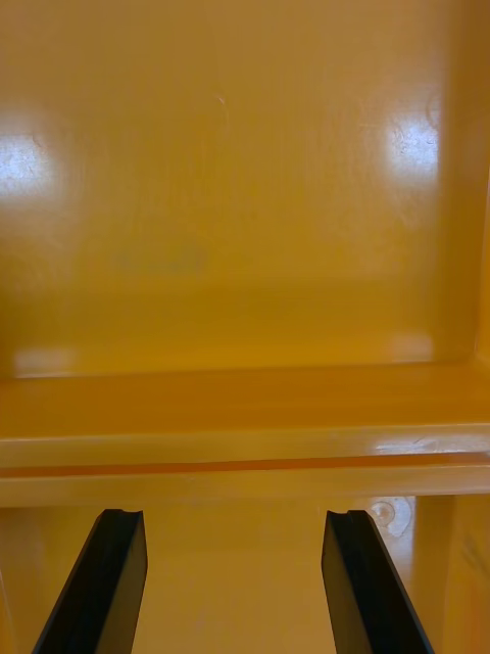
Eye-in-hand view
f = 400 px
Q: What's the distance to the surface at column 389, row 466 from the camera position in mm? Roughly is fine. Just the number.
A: 186
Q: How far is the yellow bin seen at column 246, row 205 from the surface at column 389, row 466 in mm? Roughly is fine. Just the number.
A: 147
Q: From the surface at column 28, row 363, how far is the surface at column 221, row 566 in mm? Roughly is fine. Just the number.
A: 181
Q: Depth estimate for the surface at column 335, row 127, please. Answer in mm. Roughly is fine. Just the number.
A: 205
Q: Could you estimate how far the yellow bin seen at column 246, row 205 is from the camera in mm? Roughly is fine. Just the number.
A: 215
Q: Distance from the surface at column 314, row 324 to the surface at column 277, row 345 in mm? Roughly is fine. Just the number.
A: 25
